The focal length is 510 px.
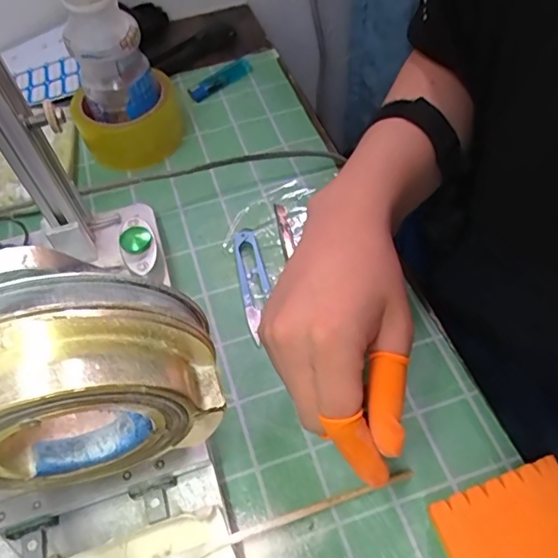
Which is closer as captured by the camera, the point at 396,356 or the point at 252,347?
the point at 396,356

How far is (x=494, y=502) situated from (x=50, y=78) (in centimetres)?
58.8

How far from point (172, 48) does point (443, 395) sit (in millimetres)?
479

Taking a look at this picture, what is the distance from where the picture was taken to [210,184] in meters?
0.480

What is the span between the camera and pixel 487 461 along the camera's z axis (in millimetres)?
333

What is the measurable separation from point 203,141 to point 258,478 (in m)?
0.335

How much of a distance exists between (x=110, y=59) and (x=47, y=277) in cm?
31.3

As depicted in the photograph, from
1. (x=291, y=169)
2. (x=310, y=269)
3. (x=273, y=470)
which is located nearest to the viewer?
(x=310, y=269)

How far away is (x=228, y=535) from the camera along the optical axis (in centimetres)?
29.4

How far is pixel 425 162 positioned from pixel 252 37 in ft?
1.162

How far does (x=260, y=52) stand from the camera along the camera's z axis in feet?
1.934

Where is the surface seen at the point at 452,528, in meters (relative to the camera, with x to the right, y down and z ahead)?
(0.099, 0.143, 0.291)

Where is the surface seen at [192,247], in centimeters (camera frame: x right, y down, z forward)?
(-7.4, -2.7, 44.0)

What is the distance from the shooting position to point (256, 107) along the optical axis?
54.4 centimetres

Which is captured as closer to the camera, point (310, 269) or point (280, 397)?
point (310, 269)

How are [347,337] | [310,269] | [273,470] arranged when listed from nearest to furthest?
[347,337], [310,269], [273,470]

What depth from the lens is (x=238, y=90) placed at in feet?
1.846

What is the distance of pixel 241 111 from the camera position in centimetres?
54.4

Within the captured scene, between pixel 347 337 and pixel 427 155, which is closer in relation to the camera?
pixel 347 337

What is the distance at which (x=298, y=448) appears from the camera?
1.126 ft

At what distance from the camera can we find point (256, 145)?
1.680 ft

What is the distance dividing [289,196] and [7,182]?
26.4cm

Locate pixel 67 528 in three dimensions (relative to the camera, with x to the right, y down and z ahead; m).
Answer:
(-0.127, 0.150, 0.306)
